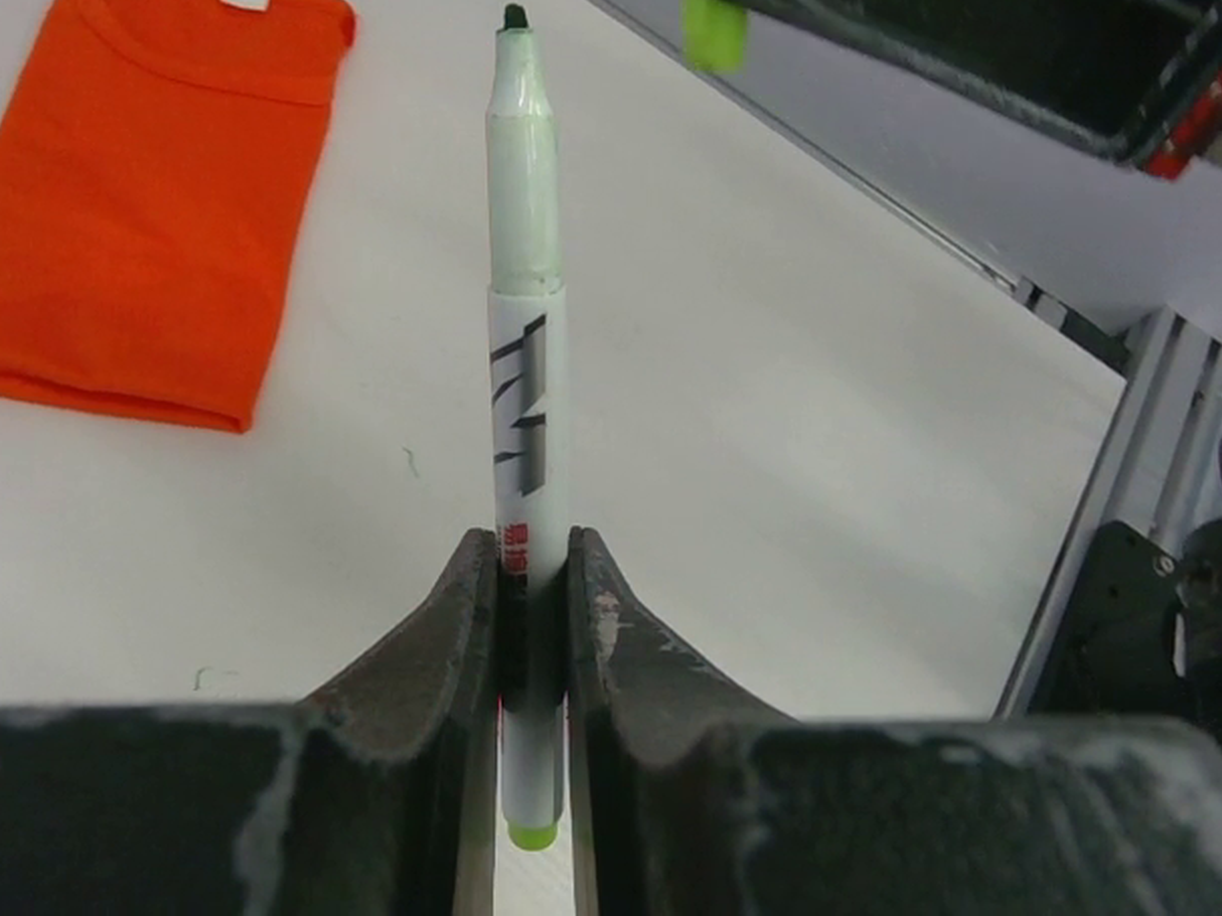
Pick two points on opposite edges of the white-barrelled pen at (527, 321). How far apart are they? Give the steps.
Physical size ~ 11.2 cm
Edges: (520, 6), (539, 848)
Size in the image = sqrt((539 - 520)**2 + (848 - 6)**2) = 842 px
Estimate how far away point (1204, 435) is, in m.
0.564
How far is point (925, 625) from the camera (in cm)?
45.1
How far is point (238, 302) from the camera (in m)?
0.427
